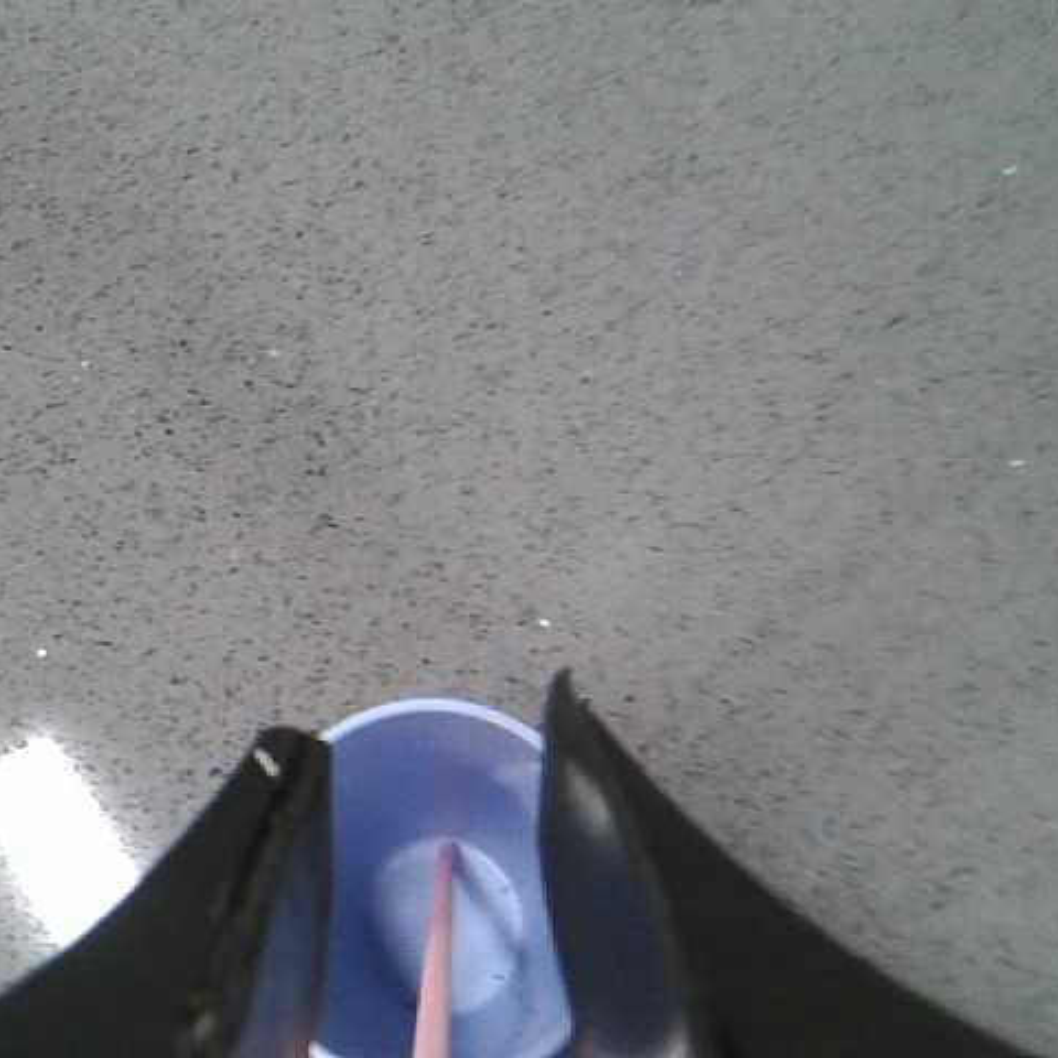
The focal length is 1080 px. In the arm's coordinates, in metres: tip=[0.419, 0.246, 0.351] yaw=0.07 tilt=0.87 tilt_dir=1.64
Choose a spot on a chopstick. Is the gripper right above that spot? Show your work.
Chopstick: pixel (437, 951)
Where the gripper would land: (434, 972)
Offset right in the image ≈ 0.000 m
Offset up in the image ≈ 0.007 m
Image right, in the arm's axes = (cos(yaw), sin(yaw)) = (cos(0.07), sin(0.07)) = (0.998, 0.070)
Image up, in the arm's axes = (-sin(yaw), cos(yaw)) = (-0.070, 0.998)
Move = offset right * image right + offset up * image up = 0.000 * (0.998, 0.070) + 0.007 * (-0.070, 0.998) = (0.000, 0.007) m
New position = tip + move = (0.419, 0.246) + (0.000, 0.007) = (0.419, 0.253) m
Length of the move = sqrt(0.000^2 + 0.007^2) = 0.007 m
Lined up (within 0.02 m)? 0.007 < 0.02, so yes
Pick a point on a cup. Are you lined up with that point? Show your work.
Cup: pixel (375, 847)
Where the gripper would land: (434, 972)
Offset right in the image ≈ -0.016 m
Offset up in the image ≈ 0.036 m
Image right, in the arm's axes = (cos(yaw), sin(yaw)) = (cos(0.07), sin(0.07)) = (0.998, 0.070)
Image up, in the arm's axes = (-sin(yaw), cos(yaw)) = (-0.070, 0.998)
Move = offset right * image right + offset up * image up = -0.016 * (0.998, 0.070) + 0.036 * (-0.070, 0.998) = (-0.018, 0.035) m
New position = tip + move = (0.419, 0.246) + (-0.018, 0.035) = (0.401, 0.281) m
Length of the move = sqrt((-0.018)^2 + 0.035^2) = 0.039 m
Lined up (within 0.02 m)? 0.039 >= 0.02, so no
